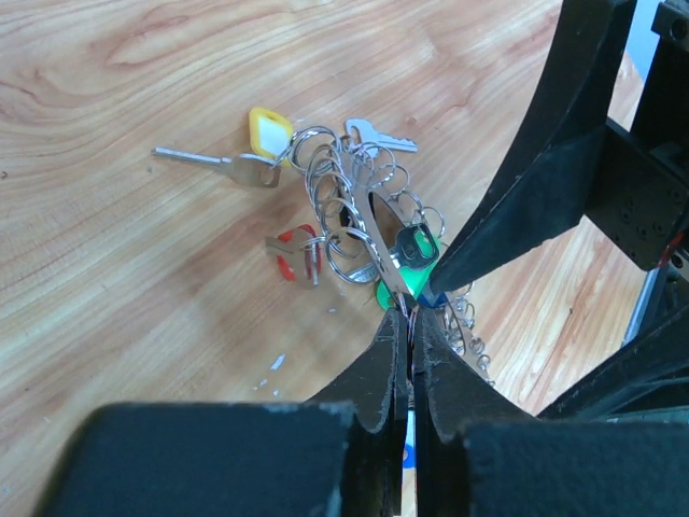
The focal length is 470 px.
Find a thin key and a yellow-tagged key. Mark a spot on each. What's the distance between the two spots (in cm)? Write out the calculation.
Thin key: pixel (252, 167), depth ~ 22.7 cm
Yellow-tagged key: pixel (270, 128), depth ~ 23.1 cm
Difference across the image ~ 2.2 cm
Depth difference = 23.1 - 22.7 = 0.4 cm
Straight-line distance = sqrt(difference across the image**2 + depth difference**2) = sqrt(2.2**2 + 0.4**2) = 2.2 cm
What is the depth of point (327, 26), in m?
0.28
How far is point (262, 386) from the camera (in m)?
0.21
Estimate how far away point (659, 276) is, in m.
0.48
